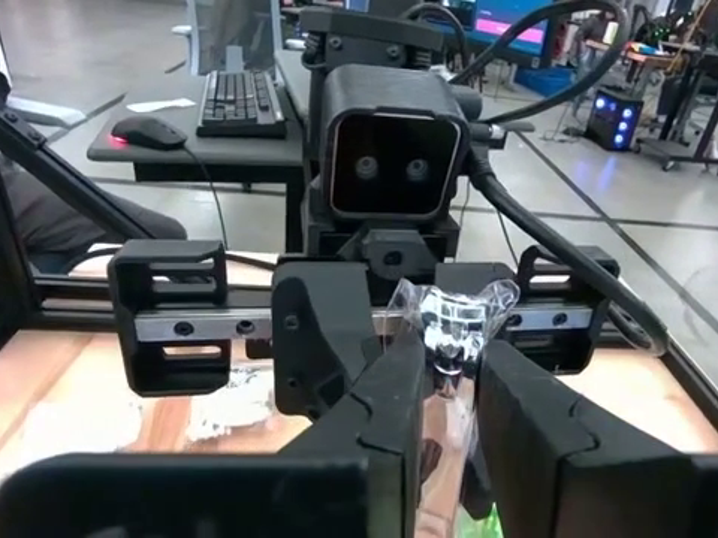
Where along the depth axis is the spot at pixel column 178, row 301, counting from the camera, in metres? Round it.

0.17

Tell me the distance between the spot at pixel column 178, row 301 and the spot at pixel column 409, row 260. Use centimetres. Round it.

8

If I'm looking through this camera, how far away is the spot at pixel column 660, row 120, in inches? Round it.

187

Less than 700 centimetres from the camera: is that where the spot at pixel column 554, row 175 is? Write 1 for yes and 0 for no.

1

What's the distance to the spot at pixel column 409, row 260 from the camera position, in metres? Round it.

0.17

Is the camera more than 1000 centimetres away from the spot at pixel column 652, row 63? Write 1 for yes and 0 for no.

0

